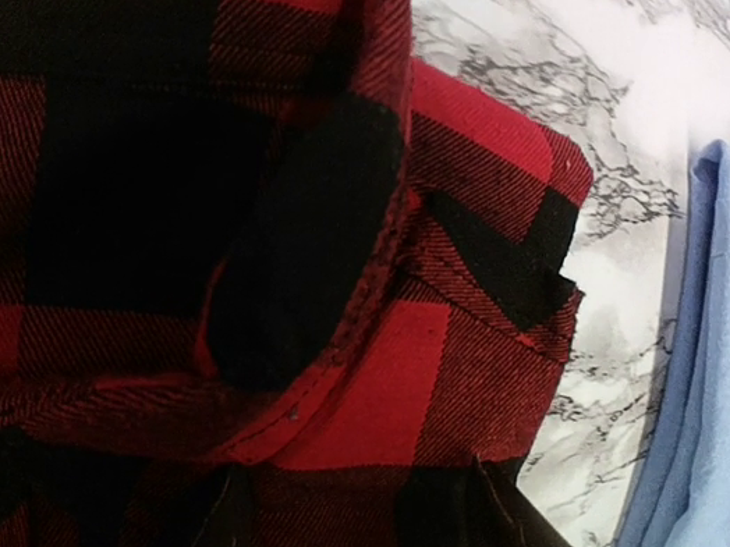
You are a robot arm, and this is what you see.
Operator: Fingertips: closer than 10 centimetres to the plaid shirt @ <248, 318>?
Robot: Yes.
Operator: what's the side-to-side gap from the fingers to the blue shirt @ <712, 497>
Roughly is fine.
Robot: Right: 5 inches.
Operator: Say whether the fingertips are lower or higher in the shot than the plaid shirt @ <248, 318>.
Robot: Lower.
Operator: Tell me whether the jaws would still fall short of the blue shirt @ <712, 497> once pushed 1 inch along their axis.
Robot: No.
